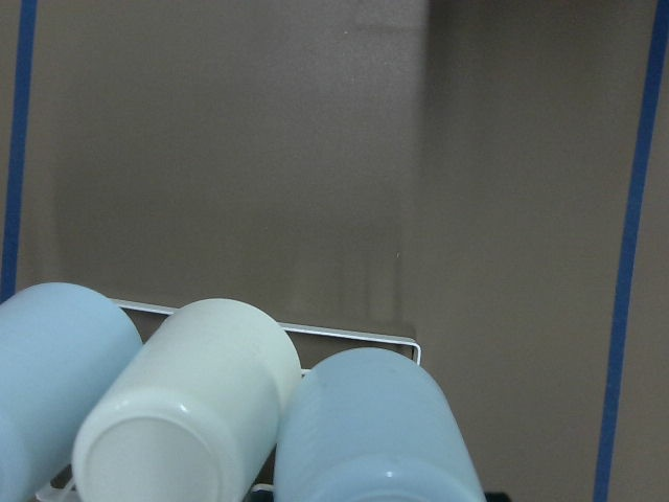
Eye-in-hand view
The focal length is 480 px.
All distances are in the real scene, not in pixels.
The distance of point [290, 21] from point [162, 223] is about 153 mm.
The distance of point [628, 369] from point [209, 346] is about 283 mm.
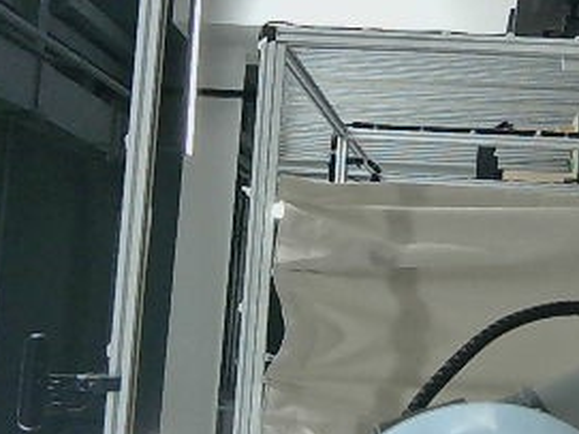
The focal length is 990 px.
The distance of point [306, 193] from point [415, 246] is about 245 mm.
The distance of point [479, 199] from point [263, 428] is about 606 mm.
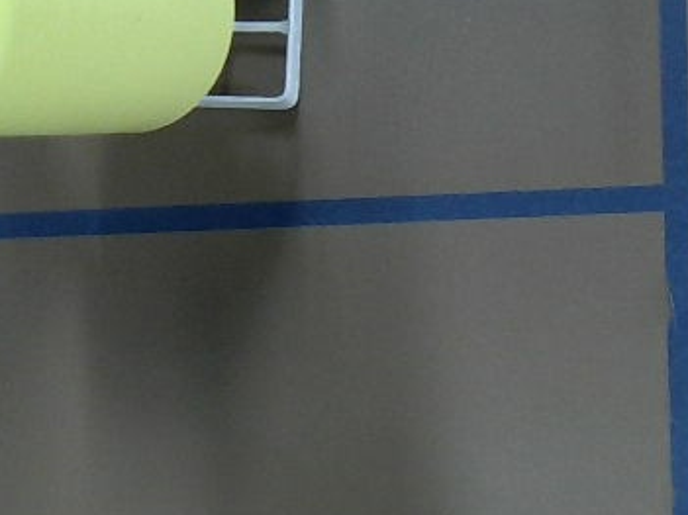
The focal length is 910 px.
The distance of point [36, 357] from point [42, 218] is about 53 mm.
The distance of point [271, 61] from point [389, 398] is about 133 mm.
